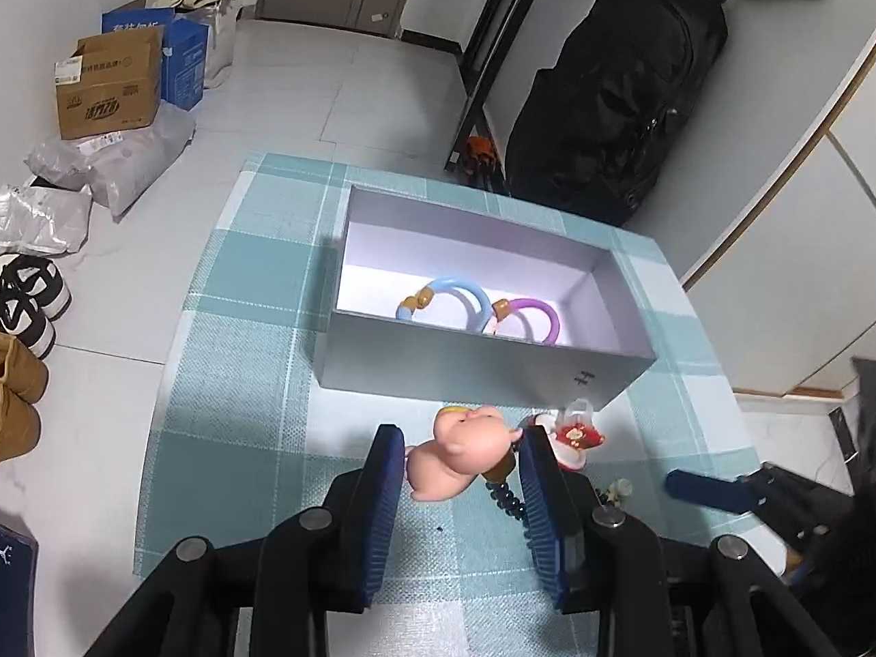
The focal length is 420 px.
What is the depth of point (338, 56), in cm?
156.8
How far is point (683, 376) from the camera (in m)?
0.326
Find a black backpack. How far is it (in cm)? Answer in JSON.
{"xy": [597, 125], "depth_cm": 48.9}
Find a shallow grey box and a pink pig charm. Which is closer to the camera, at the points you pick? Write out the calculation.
Shallow grey box: at (400, 242), depth ≈ 26.2 cm
Pink pig charm: at (469, 443), depth ≈ 11.1 cm
Depths: 11.1 < 26.2
Answer: pink pig charm
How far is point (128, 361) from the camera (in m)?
0.557
